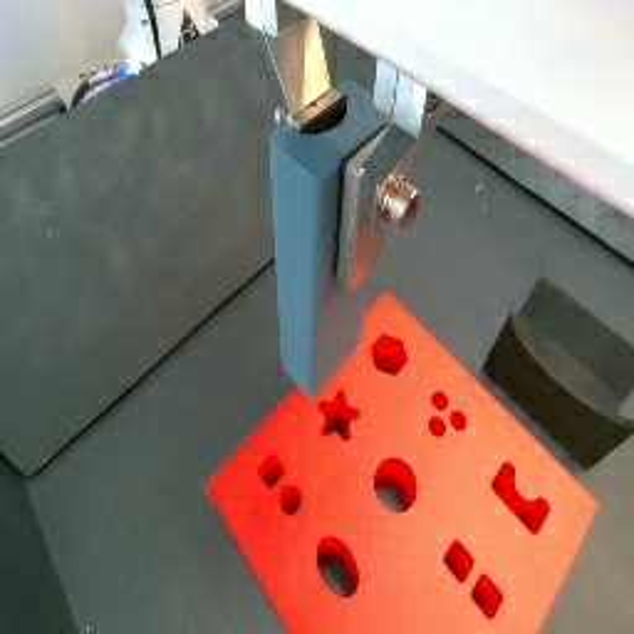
Is the point at (511, 432) more distant from the camera than 19 in? (Y/N)
=> N
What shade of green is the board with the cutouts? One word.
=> Red
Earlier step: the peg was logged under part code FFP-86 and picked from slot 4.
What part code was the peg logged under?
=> FFP-86
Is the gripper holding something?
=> Yes, a blue block.
What distance is the red board located at (419, 533) from the camera at? Give it in inches.
=> Approx. 11.9 in
Quick one: depth of the point at (80, 82)? Give it in inches.
=> Approx. 26.0 in
how far away is the point at (499, 315) from the camera in this shot
Give it in inches.
=> Approx. 17.8 in
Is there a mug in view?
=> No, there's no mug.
